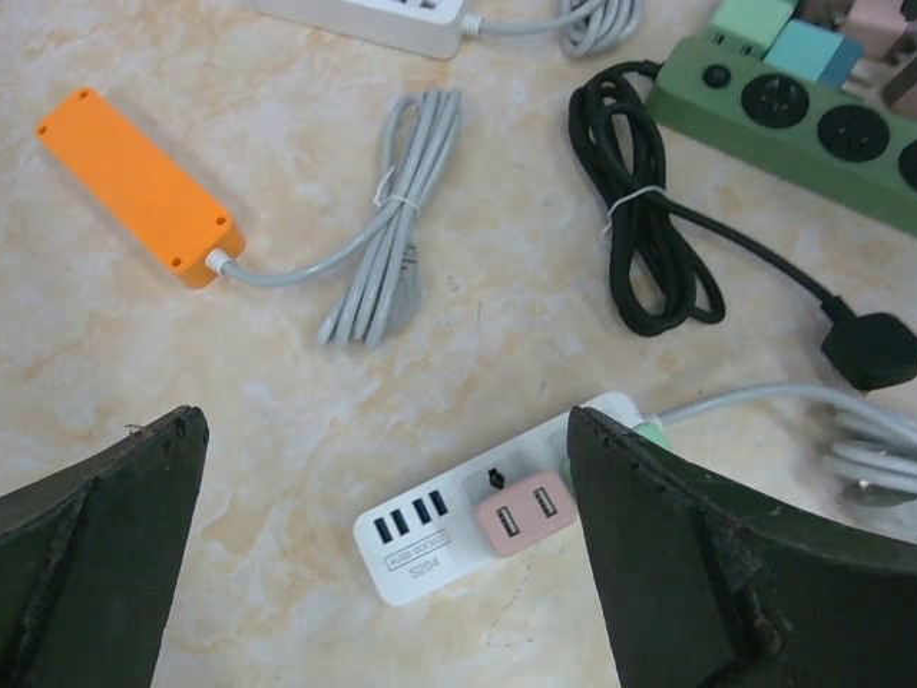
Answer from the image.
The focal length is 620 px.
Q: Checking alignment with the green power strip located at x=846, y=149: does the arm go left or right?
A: right
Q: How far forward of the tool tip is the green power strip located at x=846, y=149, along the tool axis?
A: 22.2 centimeters
